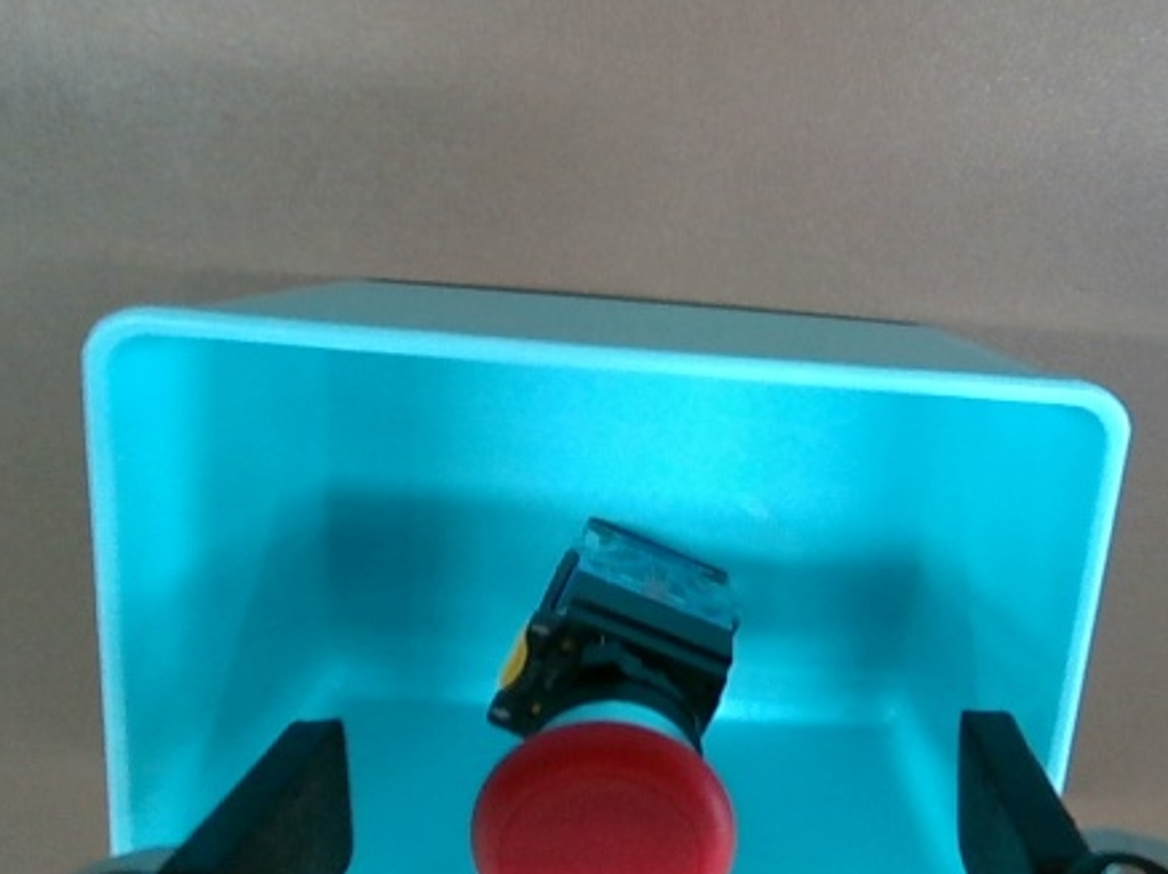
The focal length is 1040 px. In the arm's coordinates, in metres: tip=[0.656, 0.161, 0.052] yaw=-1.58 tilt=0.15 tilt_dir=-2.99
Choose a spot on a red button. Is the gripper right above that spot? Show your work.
Red button: at (605, 832)
Spot straight below the gripper: (659, 740)
Gap right in the picture ≈ -0.007 m
Gap up in the picture ≈ -0.002 m
Picture right, in the arm's axes = (cos(yaw), sin(yaw)) = (cos(-1.58), sin(-1.58)) = (-0.009, -1.000)
Picture up, in the arm's axes = (-sin(yaw), cos(yaw)) = (1.000, -0.009)
Move = gap right · picture right + gap up · picture up = -0.007 · (-0.009, -1.000) + (-0.002) · (1.000, -0.009) = (-0.002, 0.007) m
Goal = tip + move = (0.656, 0.161) + (-0.002, 0.007) = (0.654, 0.168) m
Length of the move = √((-0.002)² + 0.007²) = 0.007 m
Lined up (within 0.02 m)? 0.007 < 0.02, so yes
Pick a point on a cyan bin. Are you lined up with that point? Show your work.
Cyan bin: at (584, 338)
Spot straight below the gripper: (659, 740)
Gap right in the picture ≈ -0.009 m
Gap up in the picture ≈ 0.065 m
Picture right, in the arm's axes = (cos(yaw), sin(yaw)) = (cos(-1.58), sin(-1.58)) = (-0.009, -1.000)
Picture up, in the arm's axes = (-sin(yaw), cos(yaw)) = (1.000, -0.009)
Move = gap right · picture right + gap up · picture up = -0.009 · (-0.009, -1.000) + 0.065 · (1.000, -0.009) = (0.065, 0.008) m
Goal = tip + move = (0.656, 0.161) + (0.065, 0.008) = (0.721, 0.169) m
Length of the move = √(0.065² + 0.008²) = 0.065 m
Lined up (within 0.02 m)? 0.065 ≥ 0.02, so no
